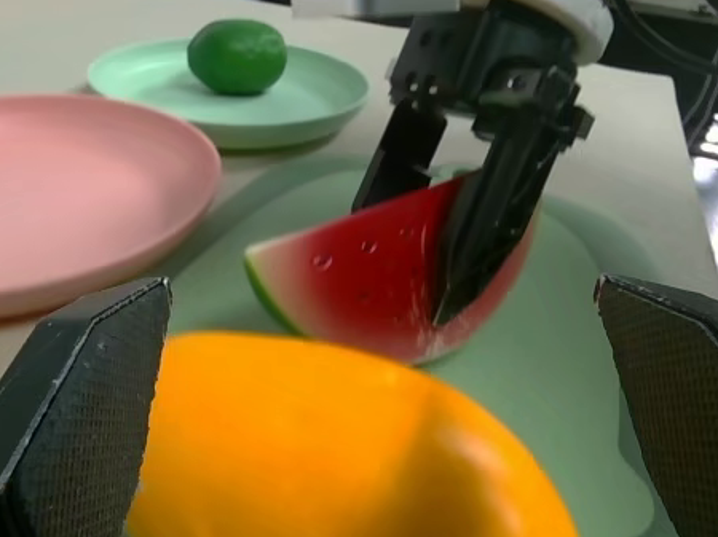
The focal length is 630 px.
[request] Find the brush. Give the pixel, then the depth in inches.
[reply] Not in frame
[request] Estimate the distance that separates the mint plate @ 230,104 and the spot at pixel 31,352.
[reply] 15.7 inches
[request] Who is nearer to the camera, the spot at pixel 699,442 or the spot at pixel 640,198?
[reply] The spot at pixel 699,442
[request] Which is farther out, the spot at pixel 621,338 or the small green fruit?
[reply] The small green fruit
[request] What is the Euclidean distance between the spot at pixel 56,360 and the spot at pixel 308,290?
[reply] 5.2 inches
